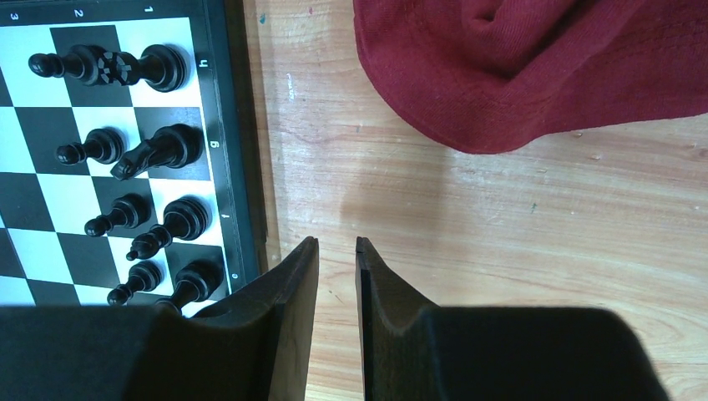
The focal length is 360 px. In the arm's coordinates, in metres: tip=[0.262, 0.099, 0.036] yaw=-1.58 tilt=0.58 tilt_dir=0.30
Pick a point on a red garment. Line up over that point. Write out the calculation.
Red garment: pixel (500, 73)
Spot straight below the gripper: (347, 226)
Offset right in the image: about 0.053 m
Offset up in the image: about 0.067 m
Image right, in the arm's axes = (cos(yaw), sin(yaw)) = (cos(-1.58), sin(-1.58)) = (-0.009, -1.000)
Image up, in the arm's axes = (-sin(yaw), cos(yaw)) = (1.000, -0.009)
Move = offset right * image right + offset up * image up = 0.053 * (-0.009, -1.000) + 0.067 * (1.000, -0.009) = (0.067, -0.054) m
Target = tip + move = (0.262, 0.099) + (0.067, -0.054) = (0.329, 0.045) m
Distance to move = sqrt(0.067^2 + (-0.054)^2) = 0.086 m
Already lined up (within 0.02 m)? 0.086 >= 0.02, so no
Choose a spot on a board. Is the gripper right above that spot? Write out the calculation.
Board: pixel (63, 269)
Spot straight below the gripper: (347, 226)
Offset right in the image: about -0.155 m
Offset up in the image: about -0.031 m
Image right, in the arm's axes = (cos(yaw), sin(yaw)) = (cos(-1.58), sin(-1.58)) = (-0.009, -1.000)
Image up, in the arm's axes = (-sin(yaw), cos(yaw)) = (1.000, -0.009)
Move = offset right * image right + offset up * image up = -0.155 * (-0.009, -1.000) + (-0.031) * (1.000, -0.009) = (-0.030, 0.155) m
Target = tip + move = (0.262, 0.099) + (-0.030, 0.155) = (0.232, 0.254) m
Distance to move = sqrt((-0.030)^2 + 0.155^2) = 0.158 m
Lined up (within 0.02 m)? 0.158 >= 0.02, so no
